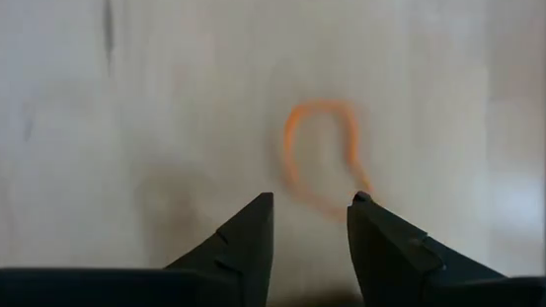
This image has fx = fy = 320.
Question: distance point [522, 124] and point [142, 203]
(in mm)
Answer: 199

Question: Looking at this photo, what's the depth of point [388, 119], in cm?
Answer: 15.3

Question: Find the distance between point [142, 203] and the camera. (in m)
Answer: 0.135

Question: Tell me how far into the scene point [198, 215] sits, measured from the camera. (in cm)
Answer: 14.1

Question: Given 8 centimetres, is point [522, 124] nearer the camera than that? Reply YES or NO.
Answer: NO

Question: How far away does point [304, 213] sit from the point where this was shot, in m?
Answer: 0.151

